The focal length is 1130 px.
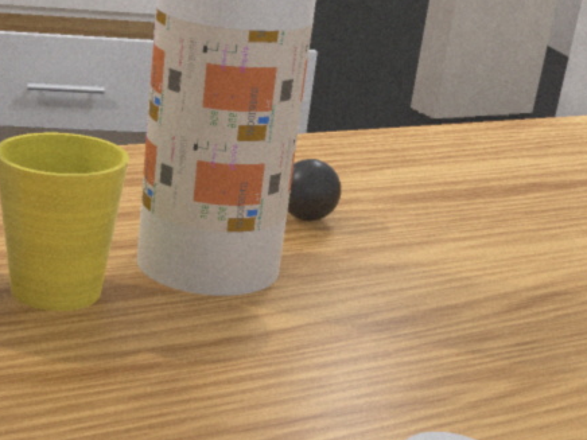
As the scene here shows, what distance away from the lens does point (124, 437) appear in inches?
19.75

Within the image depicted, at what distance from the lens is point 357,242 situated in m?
0.76

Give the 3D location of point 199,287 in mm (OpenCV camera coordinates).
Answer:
(-54, 39, 654)

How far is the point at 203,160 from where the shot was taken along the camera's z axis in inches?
24.67

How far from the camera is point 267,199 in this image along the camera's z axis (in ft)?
2.12

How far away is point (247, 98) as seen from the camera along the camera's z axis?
61.6cm

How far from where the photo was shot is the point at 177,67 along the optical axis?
617 millimetres

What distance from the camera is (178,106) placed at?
0.62m

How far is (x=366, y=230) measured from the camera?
30.93 inches

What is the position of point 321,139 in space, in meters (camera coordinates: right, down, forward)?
(0.023, -0.069, 0.977)

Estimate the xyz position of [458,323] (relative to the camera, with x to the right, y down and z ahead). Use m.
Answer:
(0.095, 0.060, 0.663)

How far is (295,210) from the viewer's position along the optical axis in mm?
772
